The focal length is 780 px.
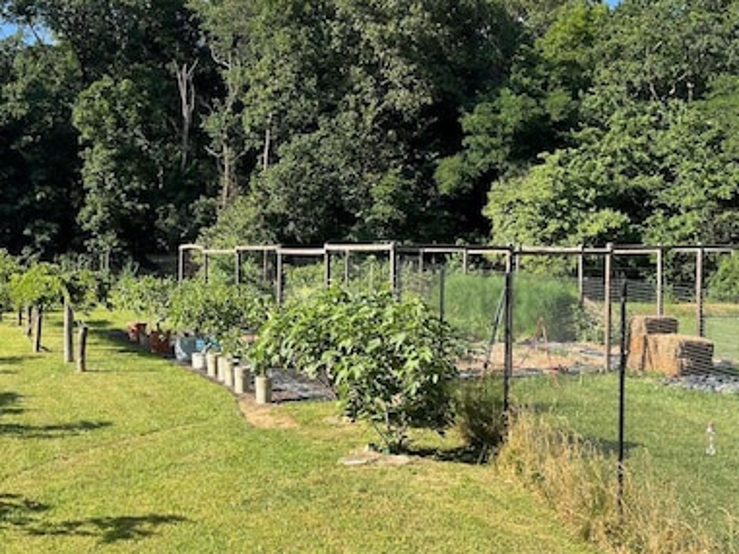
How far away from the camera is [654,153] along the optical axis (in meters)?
25.8

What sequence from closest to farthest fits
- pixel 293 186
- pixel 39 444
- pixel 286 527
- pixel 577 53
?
pixel 286 527, pixel 39 444, pixel 293 186, pixel 577 53

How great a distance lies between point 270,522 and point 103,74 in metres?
30.0

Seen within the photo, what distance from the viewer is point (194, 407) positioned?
27.9 feet

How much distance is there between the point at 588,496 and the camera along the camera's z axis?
16.8ft

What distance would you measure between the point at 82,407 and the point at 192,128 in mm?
26808

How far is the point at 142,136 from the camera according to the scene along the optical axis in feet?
96.9

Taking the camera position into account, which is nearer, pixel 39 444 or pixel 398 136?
pixel 39 444

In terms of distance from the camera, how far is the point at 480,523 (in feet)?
17.0

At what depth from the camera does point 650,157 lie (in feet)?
84.7

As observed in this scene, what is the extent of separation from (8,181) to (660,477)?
2902 cm

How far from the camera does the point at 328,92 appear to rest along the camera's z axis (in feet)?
90.1

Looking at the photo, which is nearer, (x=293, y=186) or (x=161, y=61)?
(x=293, y=186)

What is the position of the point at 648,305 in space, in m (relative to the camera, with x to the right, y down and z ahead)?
(5.21, 0.51, 15.58)

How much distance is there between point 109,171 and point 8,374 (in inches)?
751

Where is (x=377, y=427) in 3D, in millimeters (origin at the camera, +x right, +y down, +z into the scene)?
(50, 1286, 6829)

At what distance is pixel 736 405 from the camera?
365 inches

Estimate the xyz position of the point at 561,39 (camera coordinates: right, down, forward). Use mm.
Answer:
(7163, -9005, 30326)

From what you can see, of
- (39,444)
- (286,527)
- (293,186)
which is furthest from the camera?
(293,186)

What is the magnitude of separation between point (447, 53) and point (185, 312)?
18.8 m

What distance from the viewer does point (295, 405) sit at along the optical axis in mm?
8810

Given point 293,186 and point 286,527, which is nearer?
point 286,527

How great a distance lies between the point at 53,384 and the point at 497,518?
6.38m
